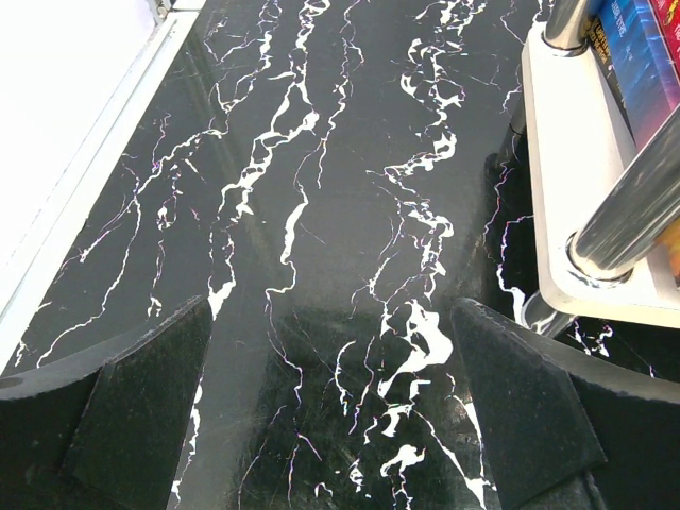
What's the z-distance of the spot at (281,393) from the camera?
217 millimeters
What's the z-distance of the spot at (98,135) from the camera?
333 millimeters
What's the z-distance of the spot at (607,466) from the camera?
67 millimeters
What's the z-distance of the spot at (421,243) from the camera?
261 millimeters
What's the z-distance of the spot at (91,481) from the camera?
75 millimeters
